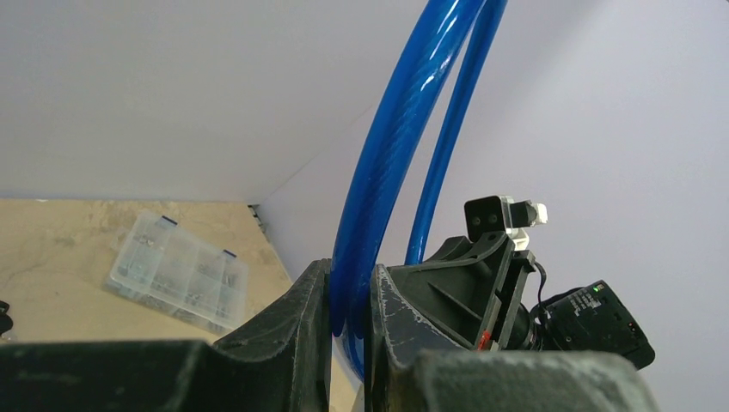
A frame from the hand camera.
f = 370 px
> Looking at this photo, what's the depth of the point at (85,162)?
498 mm
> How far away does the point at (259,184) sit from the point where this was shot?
843 mm
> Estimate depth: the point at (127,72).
422 mm
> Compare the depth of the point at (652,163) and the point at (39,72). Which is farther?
the point at (652,163)
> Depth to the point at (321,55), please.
589 mm
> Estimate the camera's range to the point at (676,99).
603 mm
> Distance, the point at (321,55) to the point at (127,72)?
277 mm
